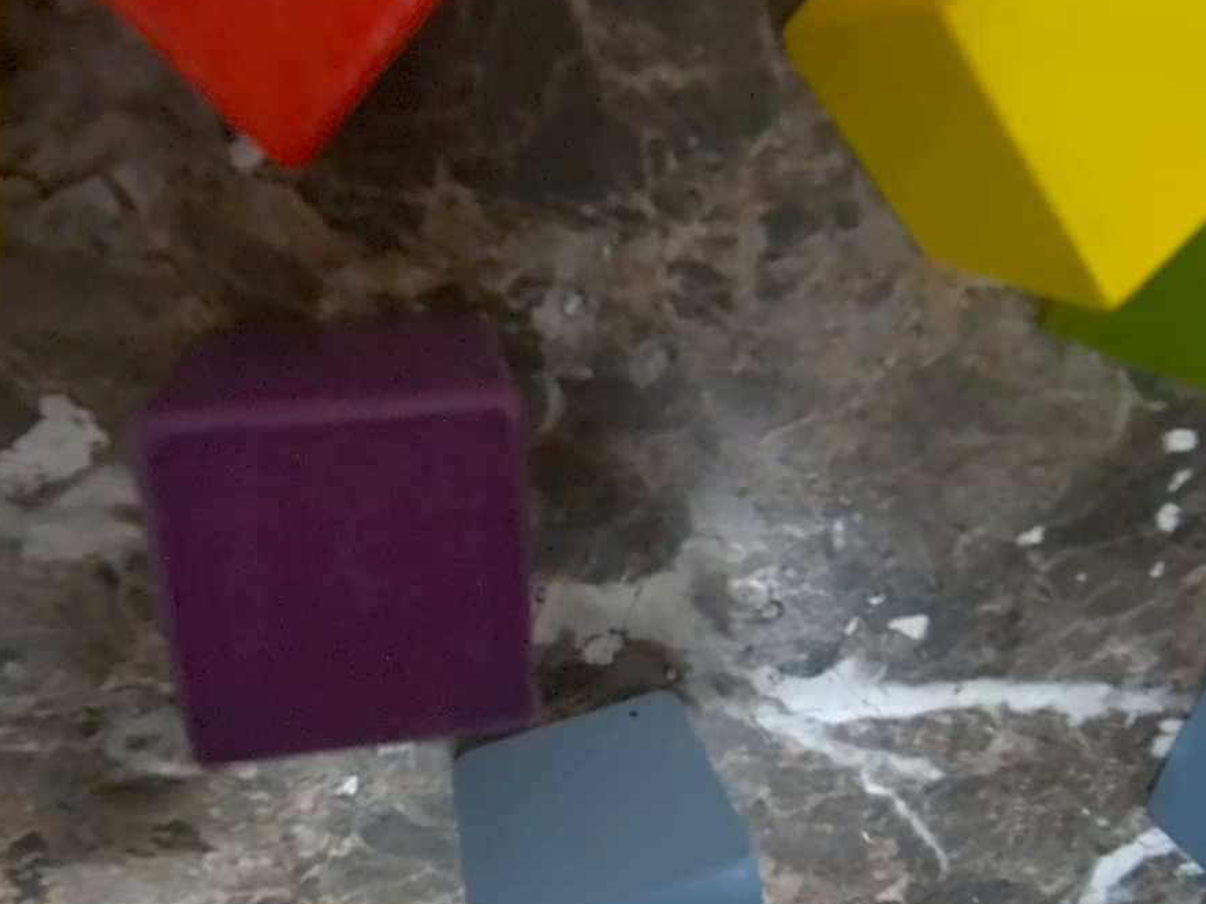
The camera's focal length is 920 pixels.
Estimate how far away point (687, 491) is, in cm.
10.9
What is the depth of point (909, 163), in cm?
8.9
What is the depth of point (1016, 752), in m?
0.136
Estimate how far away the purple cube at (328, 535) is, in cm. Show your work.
Physical size: about 2.9 cm
Opposite edges: (153, 556), (530, 512)
Size in the image = sqrt((530 - 153)^2 + (556 - 512)^2) = 380 px
Depth = focal length * physical size / size in the image = 920 * 2.9 / 380 = 7.0 cm
